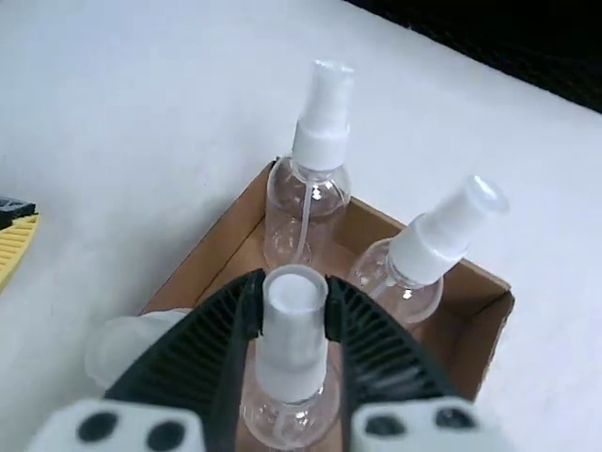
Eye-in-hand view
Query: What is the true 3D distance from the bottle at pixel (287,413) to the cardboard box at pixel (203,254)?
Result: about 10.4 cm
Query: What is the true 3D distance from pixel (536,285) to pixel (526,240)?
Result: about 3.4 cm
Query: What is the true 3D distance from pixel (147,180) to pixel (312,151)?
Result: about 17.9 cm
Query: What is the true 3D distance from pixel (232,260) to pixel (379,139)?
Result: about 15.6 cm
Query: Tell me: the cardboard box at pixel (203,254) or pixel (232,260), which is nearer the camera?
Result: the cardboard box at pixel (203,254)
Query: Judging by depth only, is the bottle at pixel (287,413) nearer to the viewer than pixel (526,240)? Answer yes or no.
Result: yes
